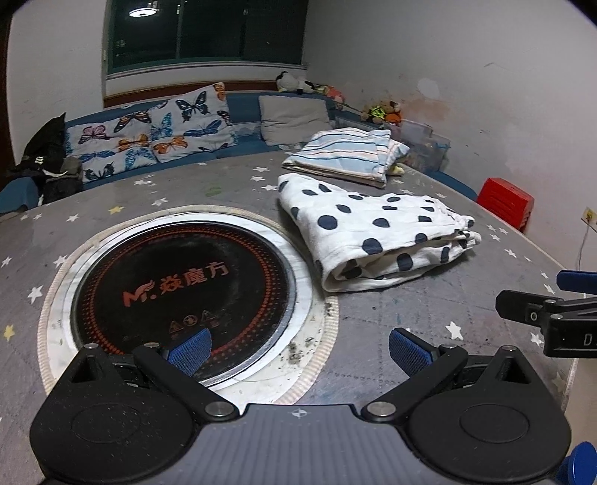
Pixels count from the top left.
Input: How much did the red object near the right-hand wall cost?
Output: The price of the red object cannot be determined from the photo.
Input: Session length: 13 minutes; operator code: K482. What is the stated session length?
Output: The stated session length is 13 minutes.
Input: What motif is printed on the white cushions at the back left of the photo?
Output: The white cushions are printed with butterflies.
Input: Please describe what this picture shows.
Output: The picture shows a black gripper in front of a grey covered table with a round black cooktop set into it and folded cloths on top, with a blue seat and a window behind.
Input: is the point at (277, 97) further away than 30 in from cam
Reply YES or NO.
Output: YES
